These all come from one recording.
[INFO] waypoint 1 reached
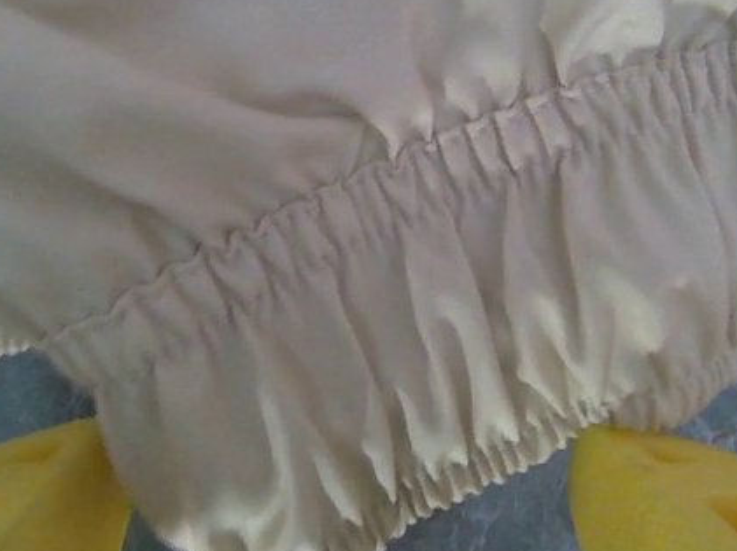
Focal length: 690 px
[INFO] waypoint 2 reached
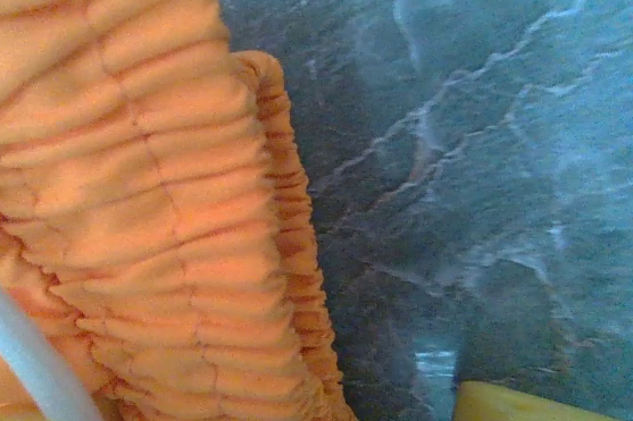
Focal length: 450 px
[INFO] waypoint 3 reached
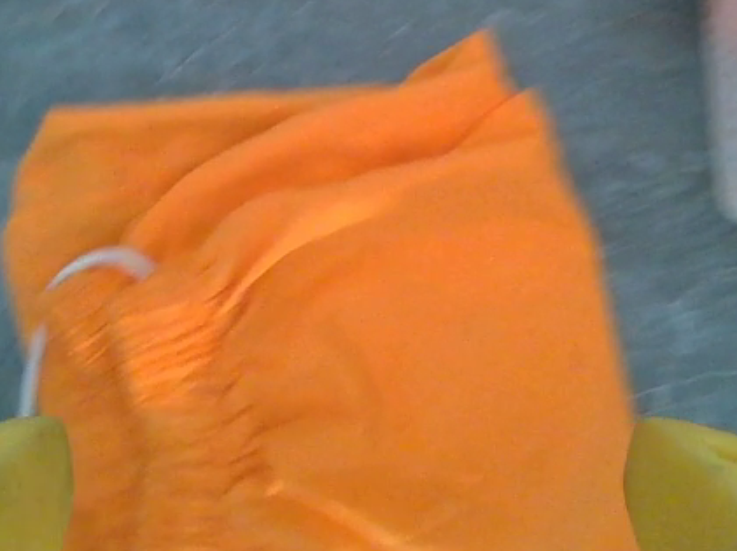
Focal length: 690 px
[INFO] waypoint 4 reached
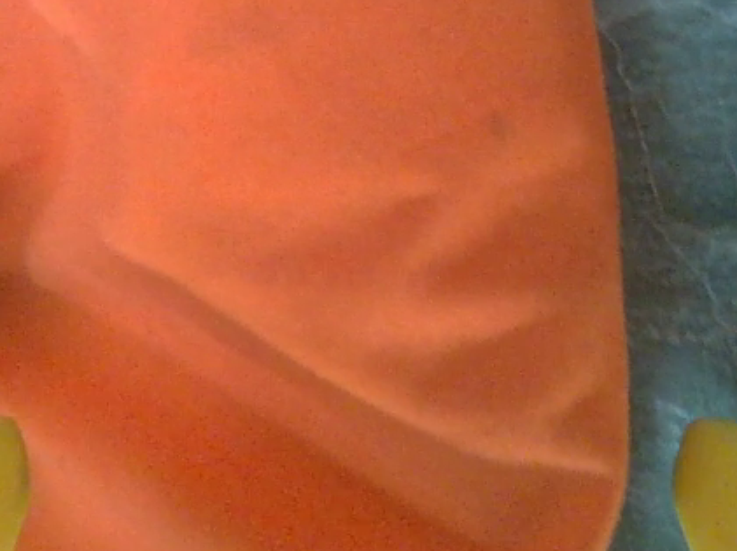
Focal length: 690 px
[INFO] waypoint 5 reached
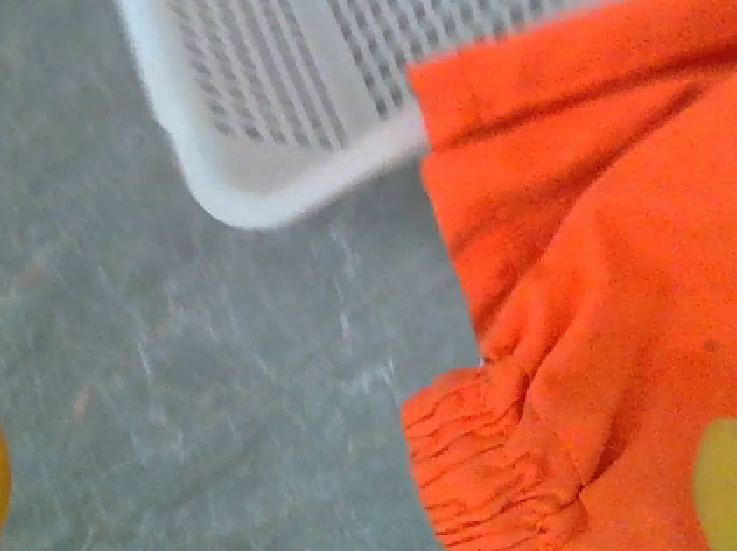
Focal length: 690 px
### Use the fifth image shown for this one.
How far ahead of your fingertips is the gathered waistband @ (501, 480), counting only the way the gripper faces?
I'd say 2 inches.

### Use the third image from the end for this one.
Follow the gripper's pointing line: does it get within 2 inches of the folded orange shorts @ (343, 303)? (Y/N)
N.

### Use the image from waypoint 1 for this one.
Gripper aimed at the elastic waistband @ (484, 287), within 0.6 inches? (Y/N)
N.

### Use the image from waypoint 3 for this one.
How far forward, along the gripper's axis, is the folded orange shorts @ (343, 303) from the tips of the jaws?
Estimated 7 inches.

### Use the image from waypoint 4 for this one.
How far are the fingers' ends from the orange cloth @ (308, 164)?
The fingertips are 2 inches from the orange cloth @ (308, 164).

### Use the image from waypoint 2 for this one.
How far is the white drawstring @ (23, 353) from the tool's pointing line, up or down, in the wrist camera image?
Offset is 1 inch up.

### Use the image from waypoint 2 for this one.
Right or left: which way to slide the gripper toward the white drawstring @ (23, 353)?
Left, judging by the image.

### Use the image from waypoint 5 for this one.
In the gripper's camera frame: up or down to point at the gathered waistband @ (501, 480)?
Should be down.

